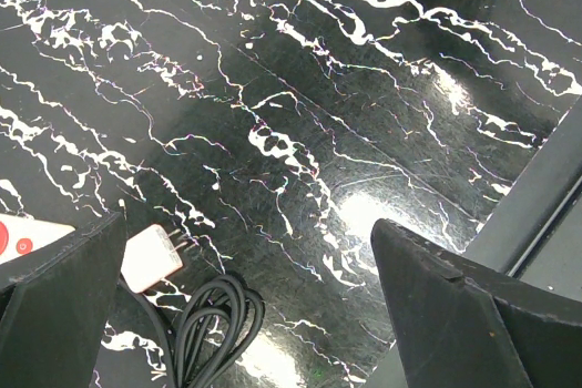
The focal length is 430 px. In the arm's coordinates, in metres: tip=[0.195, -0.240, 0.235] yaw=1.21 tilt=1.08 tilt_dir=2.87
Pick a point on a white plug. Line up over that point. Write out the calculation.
White plug: at (151, 256)
Going straight down, the gripper lands at: (291, 250)
Error right in the picture ≈ -0.115 m
Error up in the picture ≈ -0.008 m
Picture right, in the arm's axes = (cos(yaw), sin(yaw)) = (cos(1.21), sin(1.21)) = (0.353, 0.936)
Picture up, in the arm's axes = (-sin(yaw), cos(yaw)) = (-0.936, 0.353)
Move = error right · picture right + error up · picture up = -0.115 · (0.353, 0.936) + (-0.008) · (-0.936, 0.353) = (-0.033, -0.110) m
Goal = tip + move = (0.195, -0.240) + (-0.033, -0.110) = (0.162, -0.350) m
Distance to move = √((-0.033)² + (-0.110)²) = 0.115 m
Lined up to begin with (within 0.02 m)? 0.115 ≥ 0.02, so no
